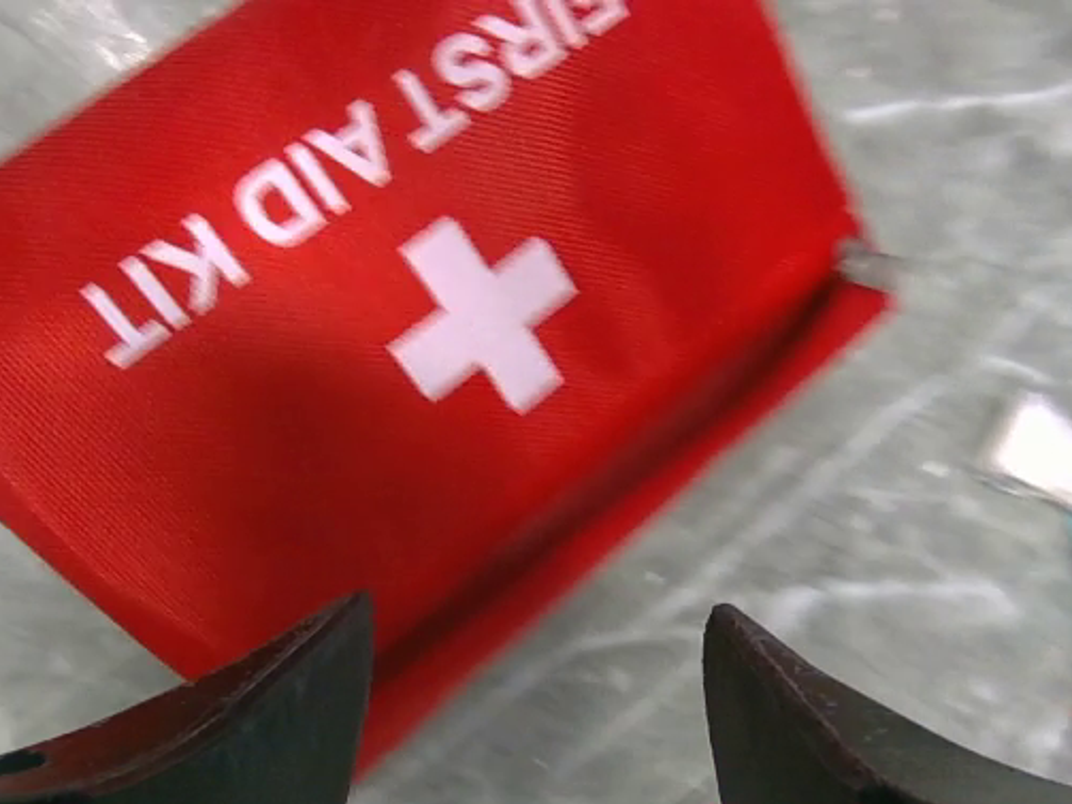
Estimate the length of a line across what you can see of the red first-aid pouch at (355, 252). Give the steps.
True size ≈ 12.4 cm
Edges: (175, 48), (616, 546)
Size in pixels = √((616 - 175)² + (546 - 48)²) = 665 px
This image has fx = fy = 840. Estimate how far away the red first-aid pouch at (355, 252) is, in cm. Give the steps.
Distance from the camera = focal length × true size / size in pixels = 840 × 12.4 / 665 = 15.7 cm
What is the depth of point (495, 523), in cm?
16.7
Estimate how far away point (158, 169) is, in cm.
14.0
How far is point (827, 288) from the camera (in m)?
0.19
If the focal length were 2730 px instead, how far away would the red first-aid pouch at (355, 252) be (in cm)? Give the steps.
Distance from the camera = focal length × true size / size in pixels = 2730 × 12.4 / 665 = 50.9 cm
